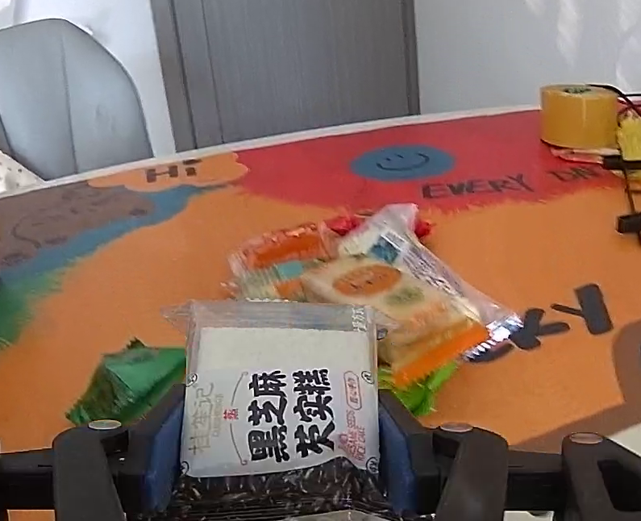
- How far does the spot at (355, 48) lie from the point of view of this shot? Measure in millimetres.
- About 1986 mm
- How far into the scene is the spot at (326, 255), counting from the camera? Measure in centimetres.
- About 36.9 cm
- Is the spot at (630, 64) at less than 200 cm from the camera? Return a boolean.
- True
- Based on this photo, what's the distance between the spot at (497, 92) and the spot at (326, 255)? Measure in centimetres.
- About 129.6 cm
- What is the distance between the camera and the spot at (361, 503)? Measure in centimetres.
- About 11.1 cm
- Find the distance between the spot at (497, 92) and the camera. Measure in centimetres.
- About 149.8 cm
